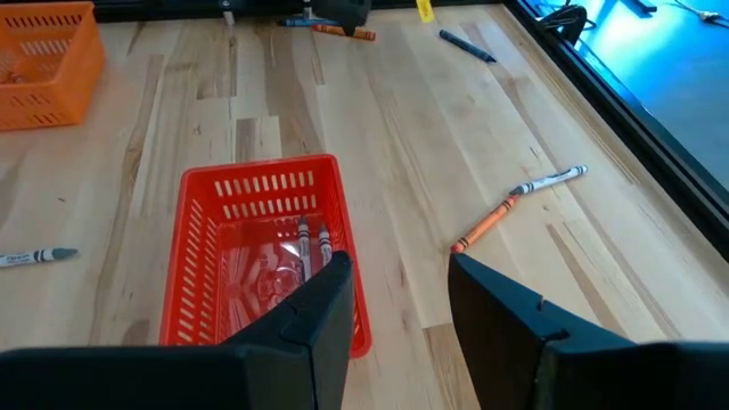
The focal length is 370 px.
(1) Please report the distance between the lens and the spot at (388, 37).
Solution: 50.4 cm
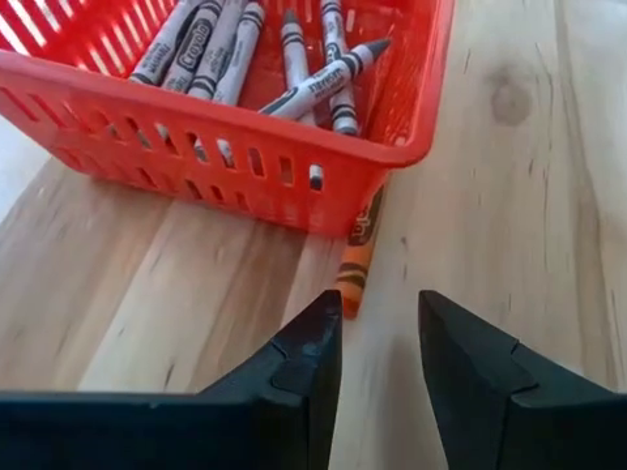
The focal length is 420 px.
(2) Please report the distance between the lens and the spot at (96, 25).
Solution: 14.1 cm
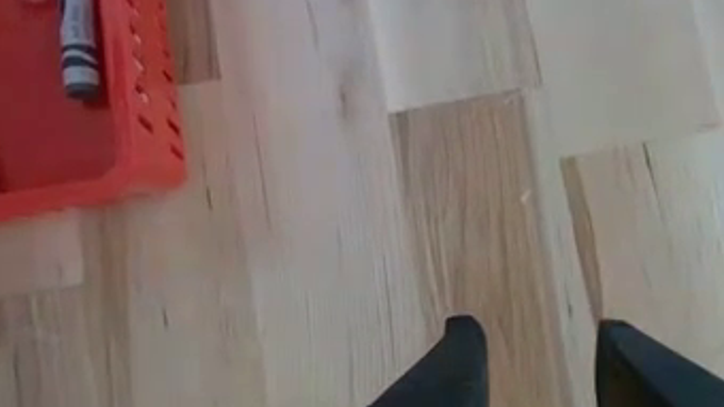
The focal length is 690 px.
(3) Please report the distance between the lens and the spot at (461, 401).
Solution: 7.3 cm
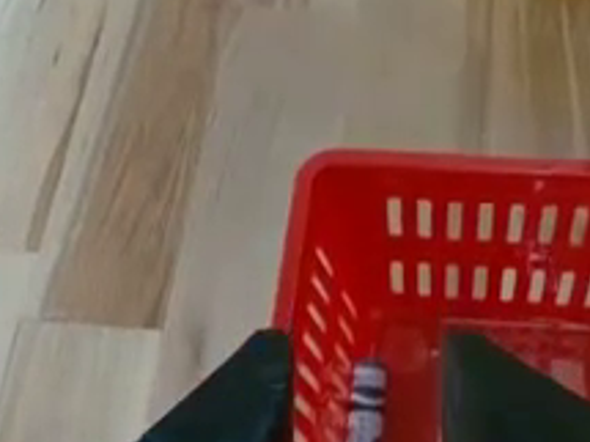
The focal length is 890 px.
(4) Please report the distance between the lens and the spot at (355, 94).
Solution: 28.0 cm
